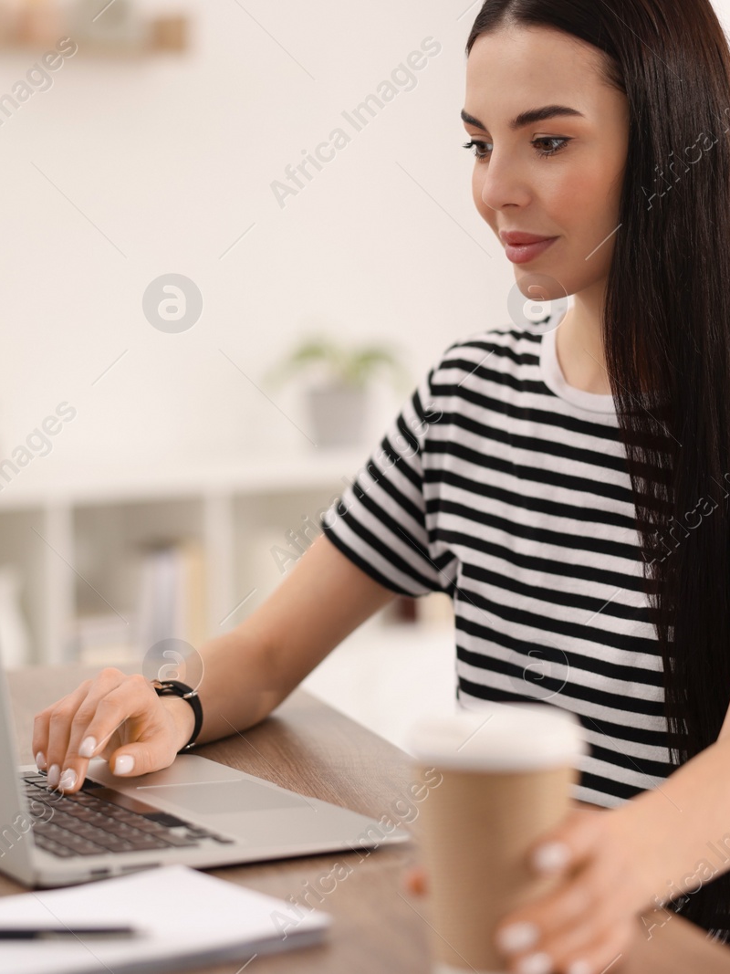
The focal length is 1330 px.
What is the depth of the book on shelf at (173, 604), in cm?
299.4
